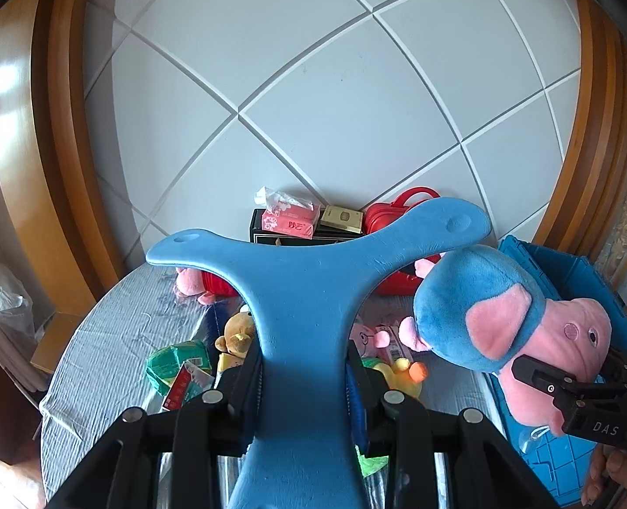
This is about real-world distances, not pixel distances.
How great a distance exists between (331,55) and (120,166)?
2.119ft

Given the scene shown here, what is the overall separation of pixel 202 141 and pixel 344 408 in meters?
0.701

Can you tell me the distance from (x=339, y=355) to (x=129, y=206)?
2.800ft

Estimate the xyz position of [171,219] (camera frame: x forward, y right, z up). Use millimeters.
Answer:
(739, -429, 116)

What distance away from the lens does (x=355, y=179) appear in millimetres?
709

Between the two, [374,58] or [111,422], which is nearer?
[111,422]

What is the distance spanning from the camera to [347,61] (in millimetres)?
520

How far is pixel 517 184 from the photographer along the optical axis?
2.324 ft

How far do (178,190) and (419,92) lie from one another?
2.310ft

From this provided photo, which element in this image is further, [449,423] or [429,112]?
[429,112]

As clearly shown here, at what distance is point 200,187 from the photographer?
691 mm

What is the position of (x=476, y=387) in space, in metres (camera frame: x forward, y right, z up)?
(0.513, 0.406, -0.313)

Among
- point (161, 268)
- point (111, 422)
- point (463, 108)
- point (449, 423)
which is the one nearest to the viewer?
point (449, 423)

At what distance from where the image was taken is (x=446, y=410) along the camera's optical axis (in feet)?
1.541

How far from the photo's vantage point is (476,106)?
0.572 meters

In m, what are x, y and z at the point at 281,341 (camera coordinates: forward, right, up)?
(0.103, -0.012, -0.034)

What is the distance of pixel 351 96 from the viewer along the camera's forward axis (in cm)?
57.5

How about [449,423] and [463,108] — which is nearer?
[449,423]

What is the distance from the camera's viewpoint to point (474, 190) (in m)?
0.730

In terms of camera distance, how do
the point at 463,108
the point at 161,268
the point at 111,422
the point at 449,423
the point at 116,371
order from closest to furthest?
the point at 449,423 → the point at 111,422 → the point at 116,371 → the point at 463,108 → the point at 161,268

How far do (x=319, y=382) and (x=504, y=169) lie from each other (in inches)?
35.86

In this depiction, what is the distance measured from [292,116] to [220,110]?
7.00 inches

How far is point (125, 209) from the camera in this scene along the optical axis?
697 millimetres
